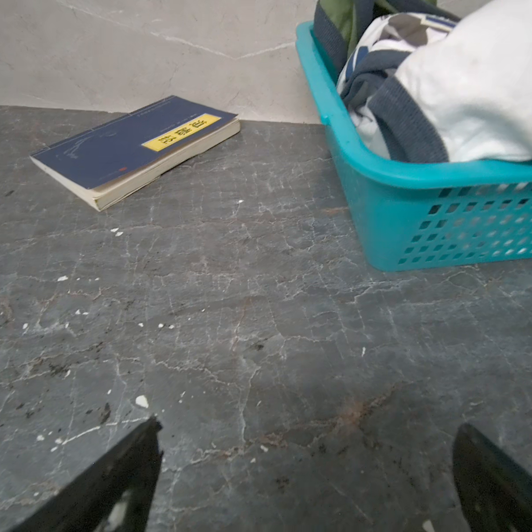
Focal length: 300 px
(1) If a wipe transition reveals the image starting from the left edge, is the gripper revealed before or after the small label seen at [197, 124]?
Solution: after
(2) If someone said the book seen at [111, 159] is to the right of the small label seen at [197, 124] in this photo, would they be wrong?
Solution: yes
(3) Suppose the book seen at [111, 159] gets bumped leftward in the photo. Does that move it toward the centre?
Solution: no
